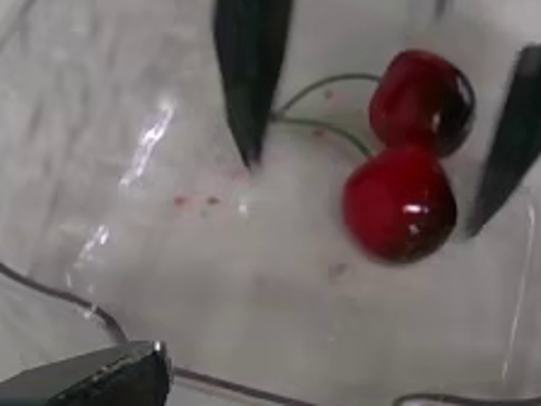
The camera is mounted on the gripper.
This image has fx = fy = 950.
direction to move the glossy red cherry to reach the bowl at (274,288), left or right: left
For the glossy red cherry versus the bowl at (274,288) in the camera frame, the vertical direction is up.
